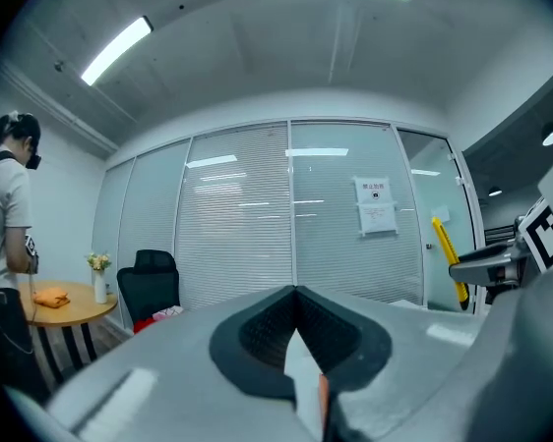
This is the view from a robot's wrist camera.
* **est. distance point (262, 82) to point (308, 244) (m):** 2.0
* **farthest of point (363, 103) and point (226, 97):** point (226, 97)
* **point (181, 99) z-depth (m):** 1.6
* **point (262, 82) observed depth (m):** 1.4
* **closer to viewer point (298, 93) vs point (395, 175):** point (395, 175)
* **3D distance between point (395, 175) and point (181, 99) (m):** 2.9
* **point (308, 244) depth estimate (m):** 1.1
